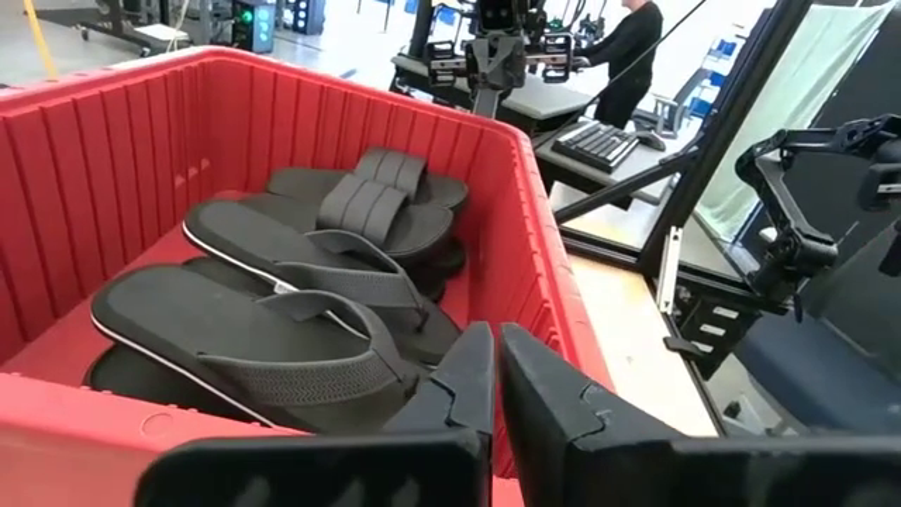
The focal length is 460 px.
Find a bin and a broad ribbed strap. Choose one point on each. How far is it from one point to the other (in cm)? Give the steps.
Bin: pixel (166, 131), depth ≈ 52.5 cm
Broad ribbed strap: pixel (361, 204), depth ≈ 49.7 cm
Gap across the image ≈ 24.9 cm
Depth gap = 52.5 - 49.7 = 2.8 cm
Straight-line distance = √(gap across the image² + depth gap²) = √(24.9² + 2.8²) = 25.1 cm
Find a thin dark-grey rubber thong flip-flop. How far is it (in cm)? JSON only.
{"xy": [307, 368], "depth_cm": 28.8}
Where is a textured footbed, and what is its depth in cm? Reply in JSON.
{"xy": [230, 230], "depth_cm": 41.3}
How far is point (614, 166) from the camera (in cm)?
111.4
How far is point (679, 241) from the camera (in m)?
0.78
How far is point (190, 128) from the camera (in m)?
0.57
